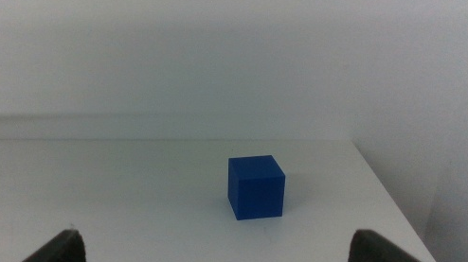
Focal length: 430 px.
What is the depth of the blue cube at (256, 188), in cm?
47.2
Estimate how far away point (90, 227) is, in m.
0.451
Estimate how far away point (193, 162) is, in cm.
58.8
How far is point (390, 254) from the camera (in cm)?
9.9
